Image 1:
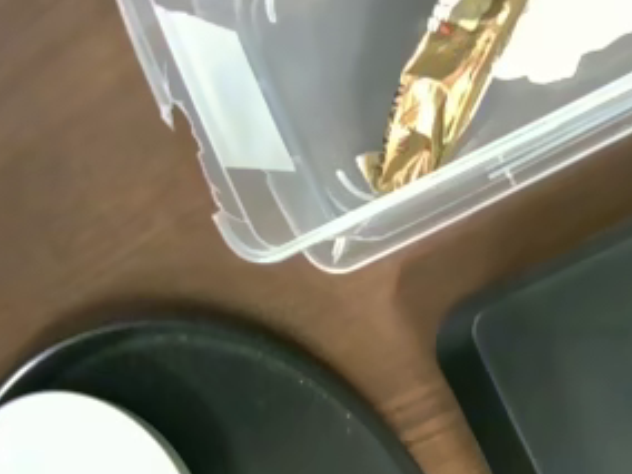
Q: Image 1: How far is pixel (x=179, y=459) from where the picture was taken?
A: Approx. 431 mm.
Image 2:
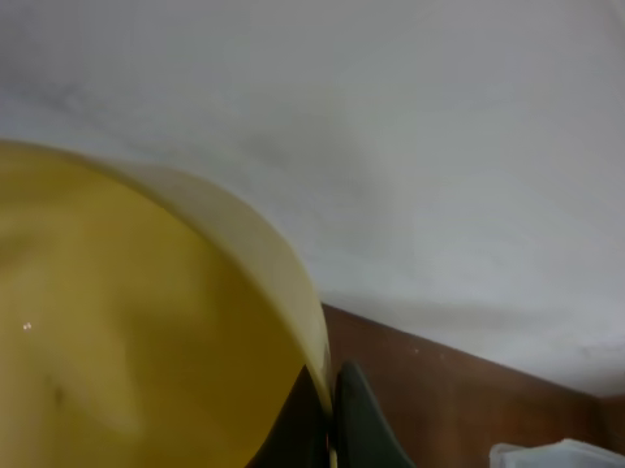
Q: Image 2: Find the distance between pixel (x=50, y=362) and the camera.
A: Approx. 146 mm.
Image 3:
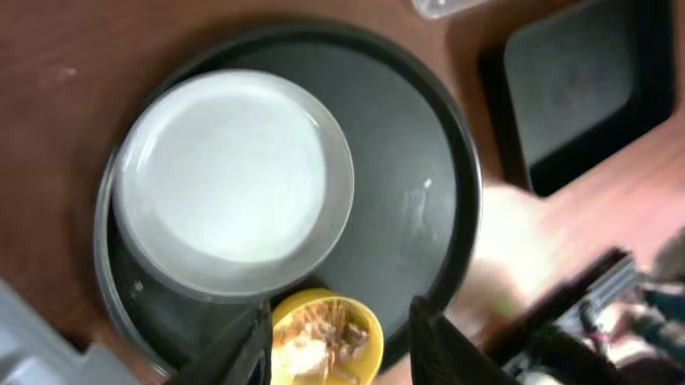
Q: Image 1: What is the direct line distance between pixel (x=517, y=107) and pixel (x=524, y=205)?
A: Approx. 49 mm.
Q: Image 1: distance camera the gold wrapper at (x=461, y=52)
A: Approx. 325 mm.
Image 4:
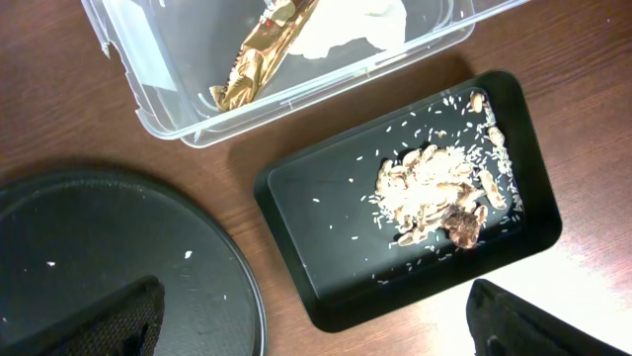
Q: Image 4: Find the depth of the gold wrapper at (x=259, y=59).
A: Approx. 289 mm.
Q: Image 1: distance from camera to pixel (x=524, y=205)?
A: Approx. 358 mm.
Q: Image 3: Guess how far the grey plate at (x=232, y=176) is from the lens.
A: Approx. 297 mm.
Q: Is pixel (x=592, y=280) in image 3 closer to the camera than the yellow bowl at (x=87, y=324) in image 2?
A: No.
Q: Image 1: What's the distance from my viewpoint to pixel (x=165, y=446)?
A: Approx. 434 mm.
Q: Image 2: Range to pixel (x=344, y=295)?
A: Approx. 486 mm.
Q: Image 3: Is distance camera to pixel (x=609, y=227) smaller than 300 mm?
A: No.
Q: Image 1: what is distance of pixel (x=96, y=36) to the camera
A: Approx. 473 mm.
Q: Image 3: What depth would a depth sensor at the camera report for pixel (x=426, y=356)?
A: Approx. 75 mm.
